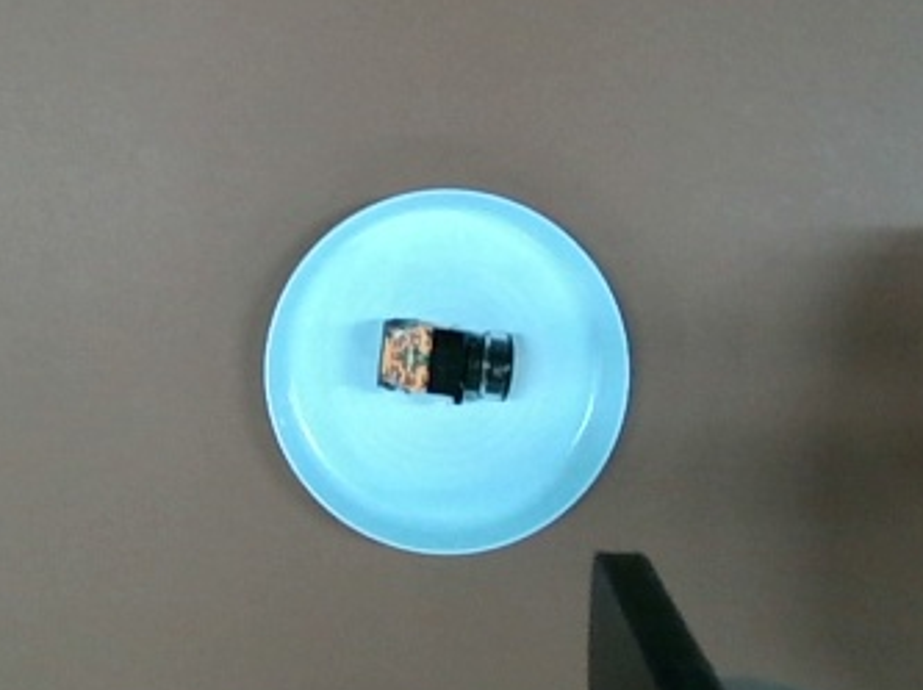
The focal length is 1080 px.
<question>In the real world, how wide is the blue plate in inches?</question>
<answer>7.3 in wide.</answer>
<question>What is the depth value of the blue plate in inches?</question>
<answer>It's about 22.1 in away.</answer>
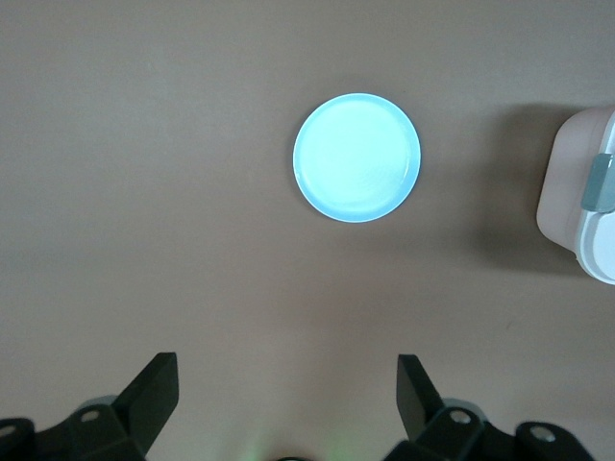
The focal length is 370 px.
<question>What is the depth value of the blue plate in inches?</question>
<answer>It's about 21.9 in away.</answer>
